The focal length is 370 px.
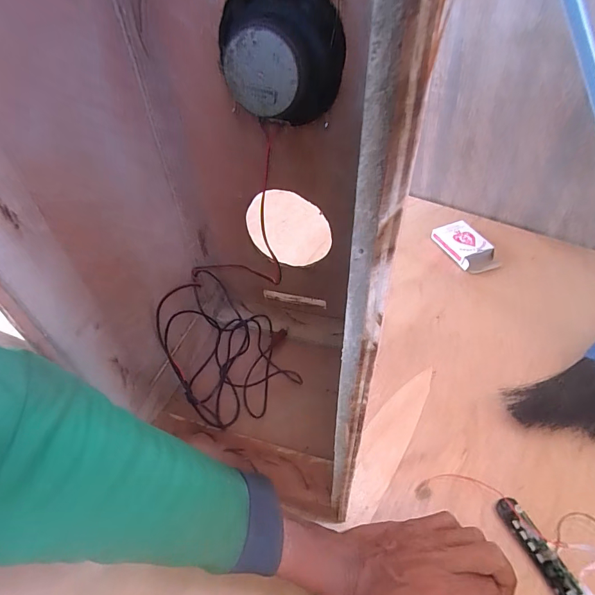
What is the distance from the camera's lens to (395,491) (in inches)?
15.94

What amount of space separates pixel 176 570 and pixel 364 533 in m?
0.188

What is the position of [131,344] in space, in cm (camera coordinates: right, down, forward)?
(-18.1, 5.1, 39.9)

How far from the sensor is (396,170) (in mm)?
105

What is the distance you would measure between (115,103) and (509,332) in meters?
0.565

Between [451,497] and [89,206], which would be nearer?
[89,206]

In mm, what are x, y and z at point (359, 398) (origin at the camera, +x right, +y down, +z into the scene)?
(33, 54, 197)

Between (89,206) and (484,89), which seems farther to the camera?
(484,89)

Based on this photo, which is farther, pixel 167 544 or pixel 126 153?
pixel 126 153

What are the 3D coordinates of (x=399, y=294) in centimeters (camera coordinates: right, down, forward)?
(16.8, -0.6, 60.8)

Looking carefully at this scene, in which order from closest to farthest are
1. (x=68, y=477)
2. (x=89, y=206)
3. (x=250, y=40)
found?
(x=68, y=477), (x=250, y=40), (x=89, y=206)

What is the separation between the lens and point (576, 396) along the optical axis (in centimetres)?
44.9

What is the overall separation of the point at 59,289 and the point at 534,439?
0.511 metres

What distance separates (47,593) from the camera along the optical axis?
1.164 feet

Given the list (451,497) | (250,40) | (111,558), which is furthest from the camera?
(451,497)

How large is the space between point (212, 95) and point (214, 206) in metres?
0.135

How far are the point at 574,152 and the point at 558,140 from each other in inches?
1.23

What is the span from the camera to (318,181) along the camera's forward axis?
0.403 meters

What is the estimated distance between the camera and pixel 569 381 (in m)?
0.462

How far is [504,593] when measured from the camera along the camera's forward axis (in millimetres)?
314

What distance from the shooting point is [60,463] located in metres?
0.222

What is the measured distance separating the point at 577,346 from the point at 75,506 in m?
0.595

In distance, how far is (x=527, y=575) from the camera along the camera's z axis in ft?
1.130
